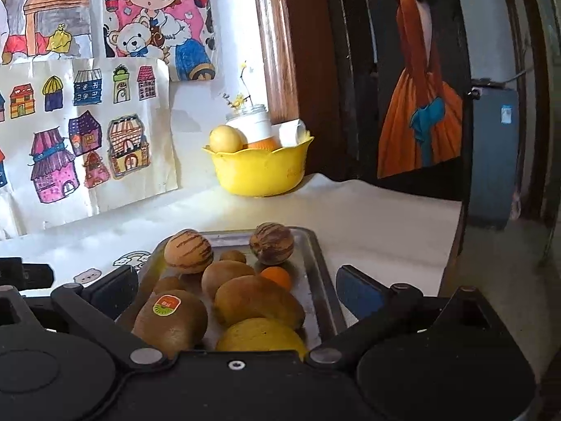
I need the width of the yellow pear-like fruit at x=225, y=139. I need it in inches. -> 2.1 inches
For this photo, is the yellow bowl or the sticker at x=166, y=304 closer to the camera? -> The sticker
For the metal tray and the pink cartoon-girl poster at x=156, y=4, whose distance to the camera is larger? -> The pink cartoon-girl poster
